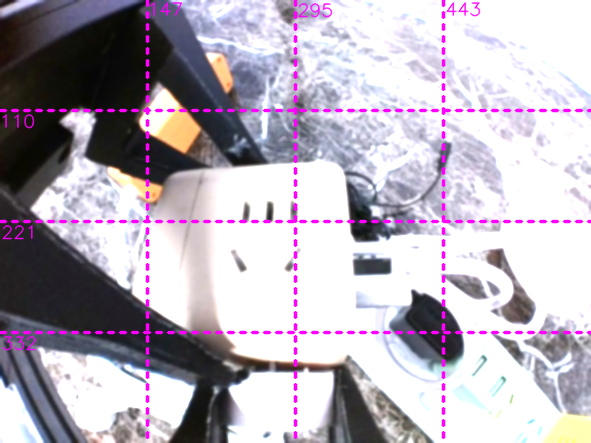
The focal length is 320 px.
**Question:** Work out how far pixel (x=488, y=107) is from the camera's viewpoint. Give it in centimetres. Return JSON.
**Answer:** {"answer_cm": 27.8}

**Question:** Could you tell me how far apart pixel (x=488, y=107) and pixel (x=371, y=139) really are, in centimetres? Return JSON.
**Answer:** {"answer_cm": 14.7}

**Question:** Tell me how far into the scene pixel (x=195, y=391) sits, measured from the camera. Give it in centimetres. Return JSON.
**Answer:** {"answer_cm": 7.4}

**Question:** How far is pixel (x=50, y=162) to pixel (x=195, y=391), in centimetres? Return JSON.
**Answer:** {"answer_cm": 8.4}

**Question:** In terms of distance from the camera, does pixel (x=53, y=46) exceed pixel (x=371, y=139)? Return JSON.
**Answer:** {"answer": false}

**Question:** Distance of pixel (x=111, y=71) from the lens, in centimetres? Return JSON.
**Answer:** {"answer_cm": 8.3}

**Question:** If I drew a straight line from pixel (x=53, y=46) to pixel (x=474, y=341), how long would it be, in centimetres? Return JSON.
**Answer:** {"answer_cm": 17.9}

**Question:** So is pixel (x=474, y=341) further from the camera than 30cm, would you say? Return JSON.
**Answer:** {"answer": false}

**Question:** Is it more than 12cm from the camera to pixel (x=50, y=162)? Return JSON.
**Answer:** {"answer": false}

